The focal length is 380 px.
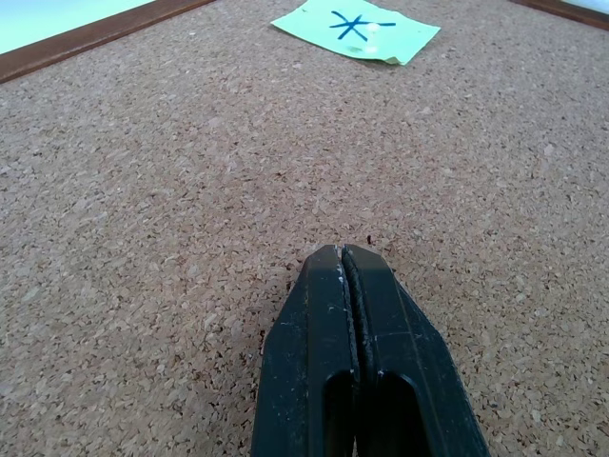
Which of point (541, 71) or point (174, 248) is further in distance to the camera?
point (541, 71)

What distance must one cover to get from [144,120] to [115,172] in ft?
0.090

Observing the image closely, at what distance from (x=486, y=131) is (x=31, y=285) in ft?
0.527

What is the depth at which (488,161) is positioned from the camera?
13.6cm

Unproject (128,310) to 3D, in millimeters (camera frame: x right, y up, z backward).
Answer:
(-44, -21, -94)

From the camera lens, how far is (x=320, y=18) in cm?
19.3

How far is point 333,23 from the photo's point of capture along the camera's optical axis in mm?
190

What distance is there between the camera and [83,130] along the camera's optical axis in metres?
0.133

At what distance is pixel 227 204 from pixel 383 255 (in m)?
0.050

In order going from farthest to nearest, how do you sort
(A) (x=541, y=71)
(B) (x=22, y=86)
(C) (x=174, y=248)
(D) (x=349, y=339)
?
(A) (x=541, y=71), (B) (x=22, y=86), (C) (x=174, y=248), (D) (x=349, y=339)

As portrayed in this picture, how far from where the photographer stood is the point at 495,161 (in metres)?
0.136

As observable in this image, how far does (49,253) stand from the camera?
0.337 feet

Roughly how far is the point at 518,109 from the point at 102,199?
165mm

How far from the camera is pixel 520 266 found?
11.0 centimetres

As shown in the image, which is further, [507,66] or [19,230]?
[507,66]

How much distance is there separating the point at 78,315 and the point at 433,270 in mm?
95

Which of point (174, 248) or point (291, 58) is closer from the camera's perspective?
point (174, 248)

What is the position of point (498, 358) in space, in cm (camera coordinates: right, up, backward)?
(4.9, -3.2, -9.3)

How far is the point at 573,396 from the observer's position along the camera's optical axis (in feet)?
0.291

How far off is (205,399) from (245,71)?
132 millimetres

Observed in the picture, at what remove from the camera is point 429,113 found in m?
0.151

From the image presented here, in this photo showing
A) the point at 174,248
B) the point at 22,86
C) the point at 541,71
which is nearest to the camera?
the point at 174,248

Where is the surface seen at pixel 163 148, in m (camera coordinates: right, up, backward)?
(-0.048, 0.028, -0.130)
